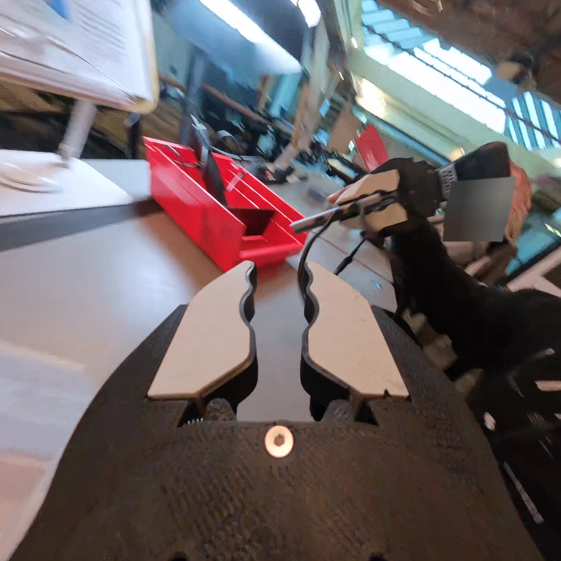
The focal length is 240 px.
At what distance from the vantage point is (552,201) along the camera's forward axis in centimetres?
407.9

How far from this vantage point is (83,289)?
271mm

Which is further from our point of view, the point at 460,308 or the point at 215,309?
the point at 460,308

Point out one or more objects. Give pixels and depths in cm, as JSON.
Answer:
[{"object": "red bin", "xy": [212, 212], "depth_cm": 37.5}]

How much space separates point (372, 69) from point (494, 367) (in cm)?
641.5

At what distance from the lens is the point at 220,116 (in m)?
3.161

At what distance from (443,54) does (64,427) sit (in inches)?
247.73

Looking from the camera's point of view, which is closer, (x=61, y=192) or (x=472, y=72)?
(x=61, y=192)

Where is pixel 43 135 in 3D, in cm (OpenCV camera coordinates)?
(-179.2, -109.9, 177.9)

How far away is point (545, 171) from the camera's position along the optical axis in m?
4.149

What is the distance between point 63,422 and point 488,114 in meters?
6.424

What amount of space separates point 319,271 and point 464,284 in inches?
16.94

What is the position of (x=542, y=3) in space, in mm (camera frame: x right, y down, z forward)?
(3159, -3346, 2842)

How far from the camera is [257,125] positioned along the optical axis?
3.126 meters

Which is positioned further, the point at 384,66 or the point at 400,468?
the point at 384,66

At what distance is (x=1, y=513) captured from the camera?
141 mm

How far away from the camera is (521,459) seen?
0.257 metres

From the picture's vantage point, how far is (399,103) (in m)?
4.774
